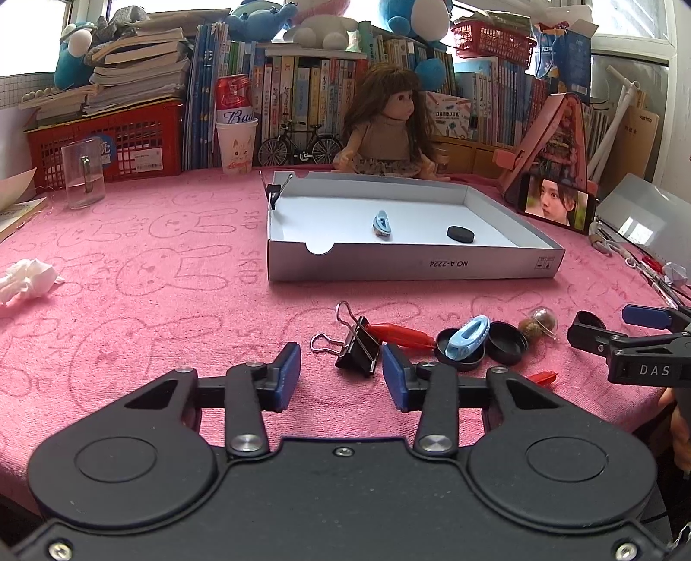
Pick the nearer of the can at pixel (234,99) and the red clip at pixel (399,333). The closer one is the red clip.
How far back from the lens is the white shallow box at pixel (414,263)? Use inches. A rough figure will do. I'd estimate 10 in.
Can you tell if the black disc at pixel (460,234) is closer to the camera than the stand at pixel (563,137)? Yes
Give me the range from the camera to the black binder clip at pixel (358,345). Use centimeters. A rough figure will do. The camera is 18 cm from the black binder clip at pixel (358,345).
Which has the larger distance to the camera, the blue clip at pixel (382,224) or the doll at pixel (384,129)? I'd go with the doll.
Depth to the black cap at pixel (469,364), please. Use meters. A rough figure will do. Depth: 0.18 m.
